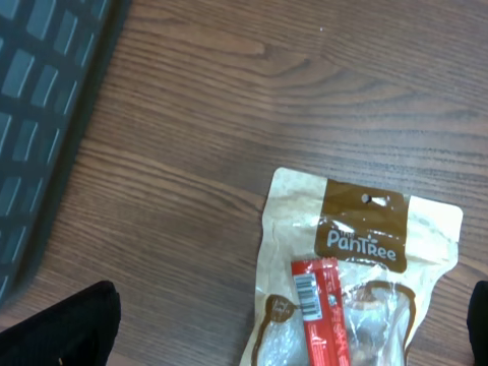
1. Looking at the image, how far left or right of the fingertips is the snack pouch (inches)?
right 2.9 inches
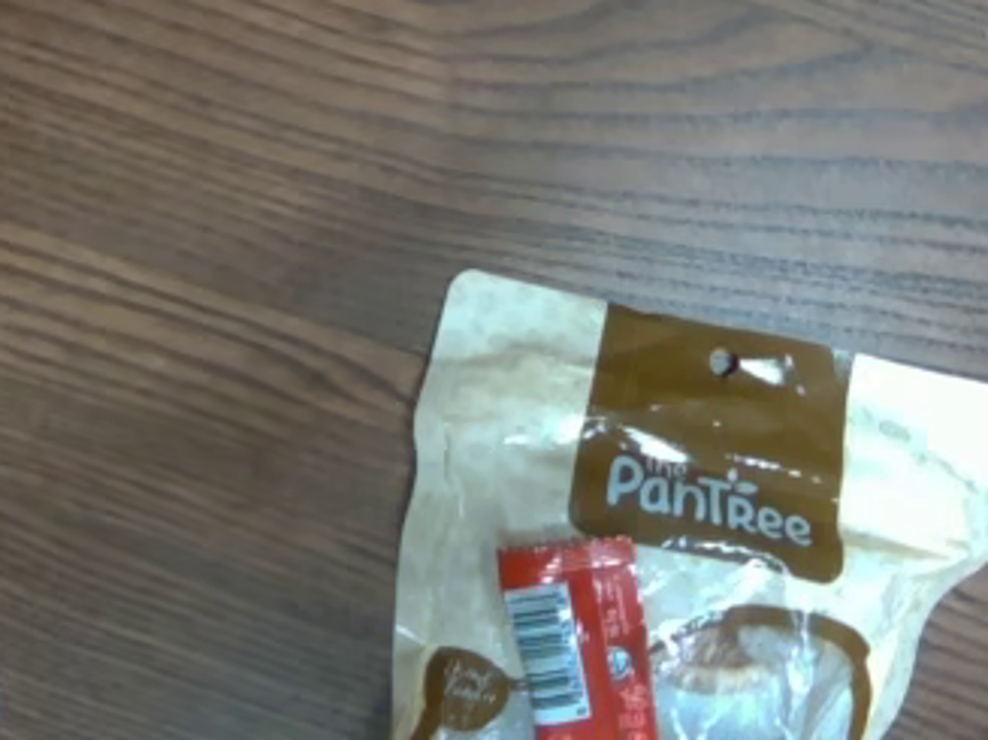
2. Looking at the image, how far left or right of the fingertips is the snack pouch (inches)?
right 3.0 inches
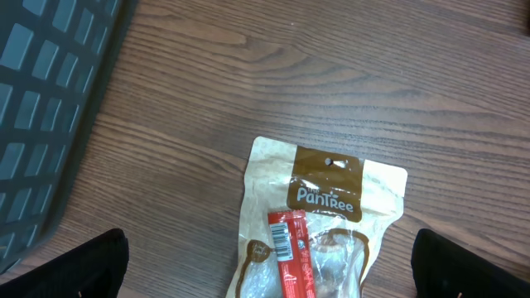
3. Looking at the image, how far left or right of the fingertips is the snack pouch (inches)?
right 3.0 inches
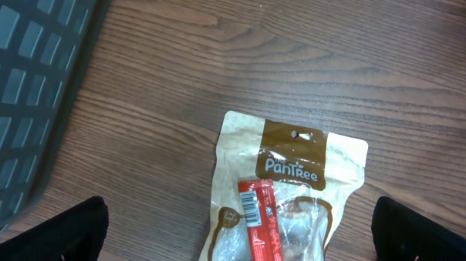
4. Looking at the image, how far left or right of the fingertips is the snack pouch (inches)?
right 3.0 inches
